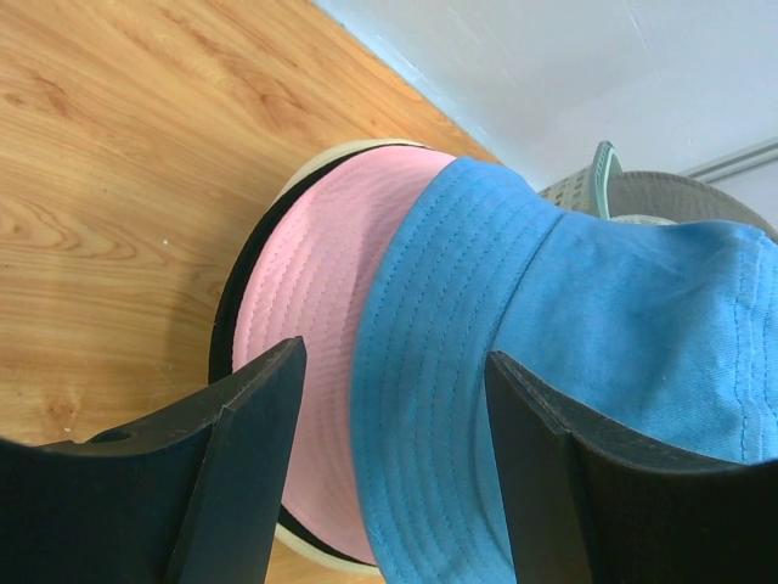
From the camera's viewpoint, should the pink hat seen at (314, 270) be moved left or right to close the sideways gap to the blue hat seen at (647, 321)?
(A) left (B) right
=> B
Which side should I shove the blue hat seen at (647, 321) from, right or left, so it slides out of the frame across the more distant side edge?
(A) right (B) left
=> A
